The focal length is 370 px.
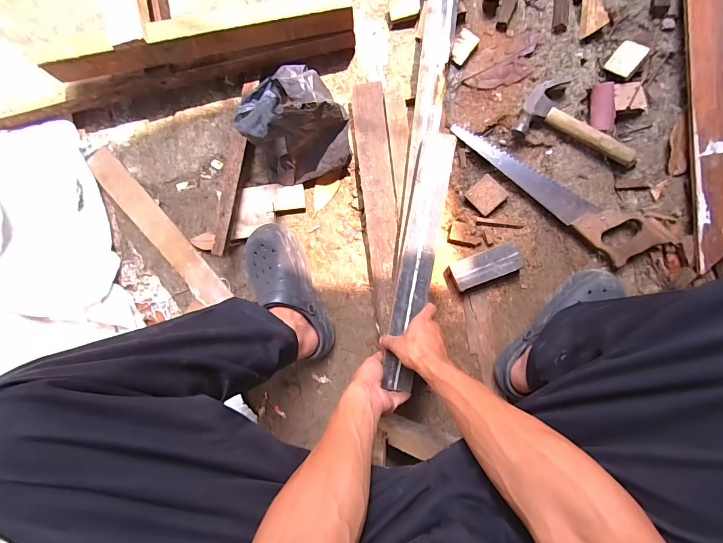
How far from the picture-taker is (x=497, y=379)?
2.253ft

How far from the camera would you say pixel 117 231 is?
79.8 centimetres

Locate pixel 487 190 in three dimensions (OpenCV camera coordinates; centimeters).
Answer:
(24.2, -15.5, 71.7)

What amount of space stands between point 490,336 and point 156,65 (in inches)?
32.23

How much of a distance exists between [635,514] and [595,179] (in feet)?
1.97

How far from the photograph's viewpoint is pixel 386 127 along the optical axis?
69.5cm

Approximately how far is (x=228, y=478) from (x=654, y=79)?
0.94 metres

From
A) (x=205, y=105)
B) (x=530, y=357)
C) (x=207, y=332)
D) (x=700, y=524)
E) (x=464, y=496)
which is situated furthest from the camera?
(x=205, y=105)

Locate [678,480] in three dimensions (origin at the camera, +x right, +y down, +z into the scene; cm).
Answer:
(24.8, 16.3, 29.1)

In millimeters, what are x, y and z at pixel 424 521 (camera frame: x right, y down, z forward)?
(60, 236, 351)

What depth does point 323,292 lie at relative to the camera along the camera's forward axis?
759 millimetres

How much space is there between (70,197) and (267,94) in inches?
19.73

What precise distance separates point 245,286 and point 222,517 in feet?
1.65

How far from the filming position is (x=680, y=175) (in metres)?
0.68

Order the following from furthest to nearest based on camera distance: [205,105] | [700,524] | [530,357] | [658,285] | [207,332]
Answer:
[205,105] > [658,285] > [530,357] > [207,332] > [700,524]

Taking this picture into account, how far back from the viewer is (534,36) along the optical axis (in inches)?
27.90

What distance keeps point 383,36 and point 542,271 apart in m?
0.56

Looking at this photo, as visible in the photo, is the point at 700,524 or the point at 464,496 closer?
the point at 700,524

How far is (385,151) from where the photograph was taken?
2.304 ft

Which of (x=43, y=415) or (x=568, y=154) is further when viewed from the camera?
(x=568, y=154)

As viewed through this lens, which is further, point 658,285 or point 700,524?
point 658,285

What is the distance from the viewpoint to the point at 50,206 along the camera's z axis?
79.5 centimetres

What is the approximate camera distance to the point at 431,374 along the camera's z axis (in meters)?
0.48
